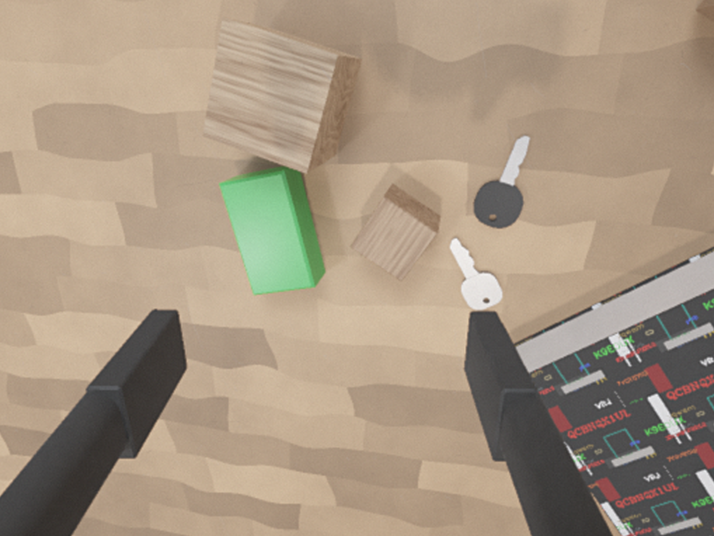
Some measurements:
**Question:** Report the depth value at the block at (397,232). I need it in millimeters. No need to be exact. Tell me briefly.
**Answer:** Around 235 millimeters.

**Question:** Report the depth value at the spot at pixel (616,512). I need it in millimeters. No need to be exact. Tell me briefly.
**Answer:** Around 265 millimeters.

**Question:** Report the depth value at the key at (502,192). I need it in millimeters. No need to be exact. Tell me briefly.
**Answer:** Around 245 millimeters.

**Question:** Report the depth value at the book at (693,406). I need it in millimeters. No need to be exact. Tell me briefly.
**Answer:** Around 234 millimeters.

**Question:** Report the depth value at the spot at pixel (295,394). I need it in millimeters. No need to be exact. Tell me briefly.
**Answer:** Around 325 millimeters.

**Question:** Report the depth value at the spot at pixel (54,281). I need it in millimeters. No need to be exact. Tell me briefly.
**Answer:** Around 332 millimeters.

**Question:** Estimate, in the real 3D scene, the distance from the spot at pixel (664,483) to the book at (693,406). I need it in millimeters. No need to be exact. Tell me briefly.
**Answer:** Somewhere around 49 millimeters.

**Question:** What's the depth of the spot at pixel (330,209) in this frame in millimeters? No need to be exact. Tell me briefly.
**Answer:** Somewhere near 272 millimeters.

